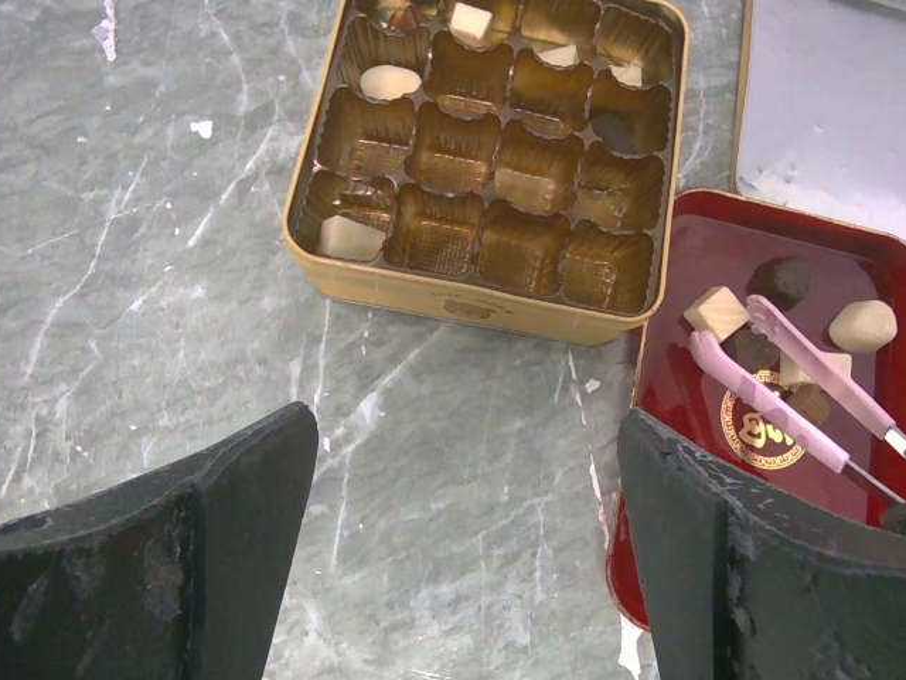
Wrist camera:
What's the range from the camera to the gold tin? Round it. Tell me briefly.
Its depth is about 30cm.

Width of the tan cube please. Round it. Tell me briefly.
3cm wide.

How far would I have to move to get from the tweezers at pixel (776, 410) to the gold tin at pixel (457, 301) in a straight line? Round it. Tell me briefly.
My estimate is 17cm.

